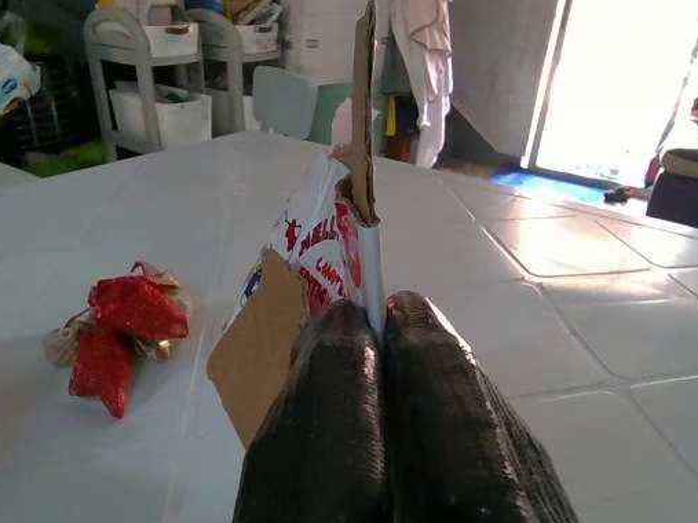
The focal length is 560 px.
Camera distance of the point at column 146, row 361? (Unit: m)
Roughly 0.291 m.
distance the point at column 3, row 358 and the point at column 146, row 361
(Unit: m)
It's about 0.075 m.
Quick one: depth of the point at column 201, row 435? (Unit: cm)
It's 24.8 cm away.
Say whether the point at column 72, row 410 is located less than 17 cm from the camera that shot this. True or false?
false
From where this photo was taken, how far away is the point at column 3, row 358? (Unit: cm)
Its depth is about 28.5 cm.
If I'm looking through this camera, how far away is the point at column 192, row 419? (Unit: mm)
That's 257 mm.
